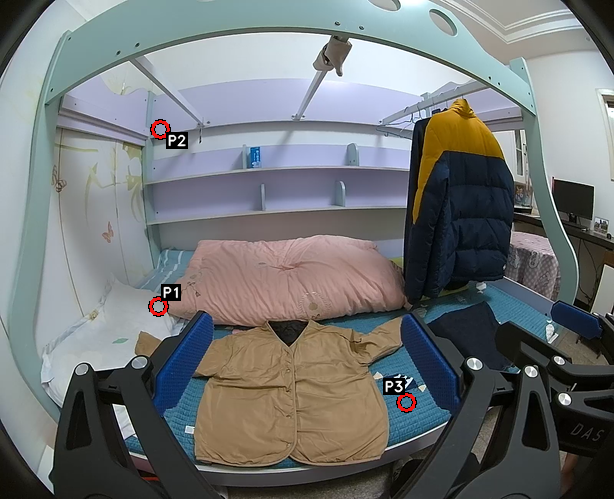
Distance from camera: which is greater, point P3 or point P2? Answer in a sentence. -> For point P3 versus point P2, the deeper object is point P2.
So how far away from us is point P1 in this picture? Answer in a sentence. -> From the look of it, point P1 is 80.0 centimeters from the camera.
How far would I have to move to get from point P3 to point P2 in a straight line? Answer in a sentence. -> The Euclidean distance from point P3 to point P2 measures 177.7 centimeters.
